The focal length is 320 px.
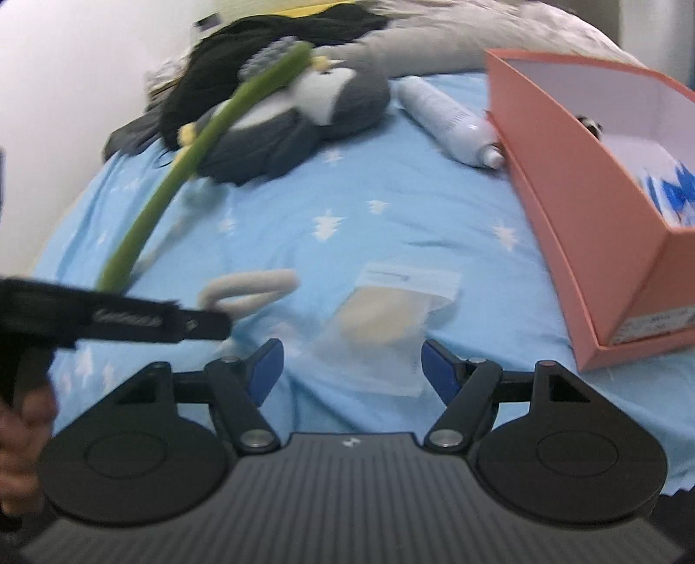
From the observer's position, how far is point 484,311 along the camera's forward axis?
214 mm

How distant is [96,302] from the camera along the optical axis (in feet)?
0.302

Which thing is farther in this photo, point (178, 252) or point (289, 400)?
point (178, 252)

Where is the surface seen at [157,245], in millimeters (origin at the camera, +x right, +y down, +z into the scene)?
(-254, -31, 362)

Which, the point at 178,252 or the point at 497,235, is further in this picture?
the point at 178,252

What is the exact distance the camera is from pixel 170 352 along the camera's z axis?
0.814ft

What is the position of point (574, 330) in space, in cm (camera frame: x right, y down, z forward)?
(14.7, 4.1, 17.6)

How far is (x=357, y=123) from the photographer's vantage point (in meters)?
0.396

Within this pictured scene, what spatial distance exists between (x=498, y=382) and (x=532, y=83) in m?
0.235

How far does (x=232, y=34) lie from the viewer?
0.539m

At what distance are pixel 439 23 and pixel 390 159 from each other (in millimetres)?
441

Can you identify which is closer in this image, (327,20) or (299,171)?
(299,171)

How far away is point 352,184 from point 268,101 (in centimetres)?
17.0

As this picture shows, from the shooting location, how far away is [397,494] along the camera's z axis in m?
0.042

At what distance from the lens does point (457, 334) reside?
0.675 feet

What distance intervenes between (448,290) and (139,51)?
7.129 ft

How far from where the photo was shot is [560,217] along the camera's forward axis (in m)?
0.191

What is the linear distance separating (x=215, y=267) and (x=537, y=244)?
12.13 inches

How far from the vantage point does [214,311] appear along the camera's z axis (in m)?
0.185

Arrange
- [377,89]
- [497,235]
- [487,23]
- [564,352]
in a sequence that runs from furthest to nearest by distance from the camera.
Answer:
[487,23] > [377,89] > [497,235] > [564,352]

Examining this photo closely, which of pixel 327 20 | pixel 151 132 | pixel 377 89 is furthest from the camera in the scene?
pixel 151 132

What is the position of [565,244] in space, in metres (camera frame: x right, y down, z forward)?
(0.147, -0.018, 0.189)

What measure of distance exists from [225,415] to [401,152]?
374 millimetres
